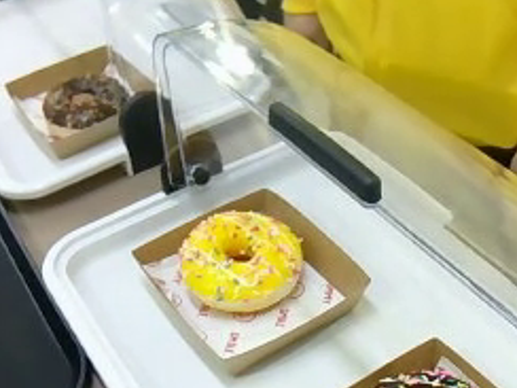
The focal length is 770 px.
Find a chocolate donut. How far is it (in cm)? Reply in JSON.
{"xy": [83, 102], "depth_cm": 78.0}
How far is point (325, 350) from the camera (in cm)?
55.2
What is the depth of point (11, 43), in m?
0.959
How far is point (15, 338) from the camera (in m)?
0.580
